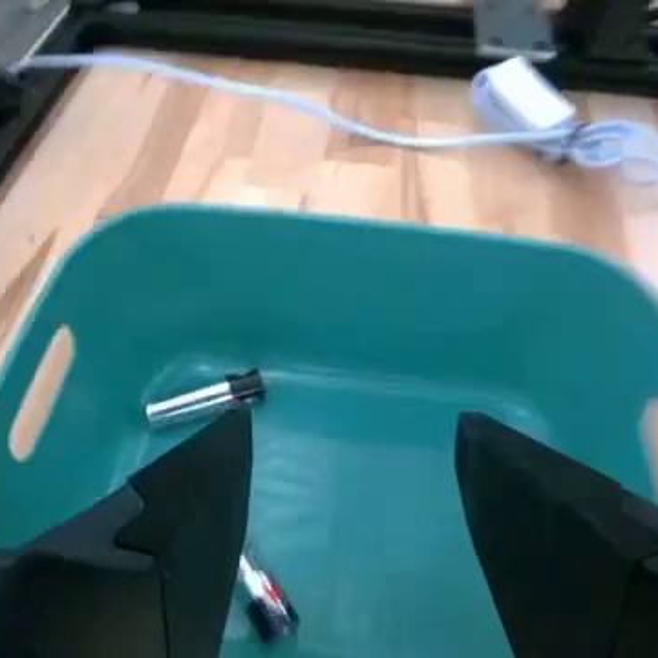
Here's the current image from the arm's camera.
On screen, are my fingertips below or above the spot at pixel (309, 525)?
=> above
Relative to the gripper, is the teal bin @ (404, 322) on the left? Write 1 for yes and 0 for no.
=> 0
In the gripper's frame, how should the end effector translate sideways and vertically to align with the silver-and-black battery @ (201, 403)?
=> left 0.052 m, then down 0.054 m
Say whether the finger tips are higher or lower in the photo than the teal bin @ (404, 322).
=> lower
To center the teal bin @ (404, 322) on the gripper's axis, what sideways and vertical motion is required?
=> right 0.030 m, then down 0.022 m
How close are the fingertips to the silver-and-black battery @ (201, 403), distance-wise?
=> 0.144 m
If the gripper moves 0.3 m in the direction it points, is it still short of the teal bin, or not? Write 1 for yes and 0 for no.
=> 0
